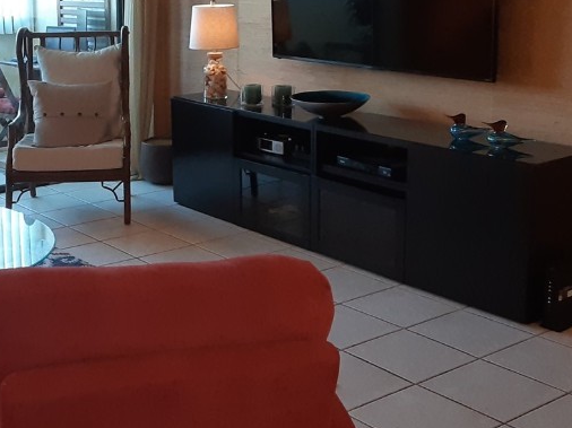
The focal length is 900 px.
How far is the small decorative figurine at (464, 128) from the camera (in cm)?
396.2
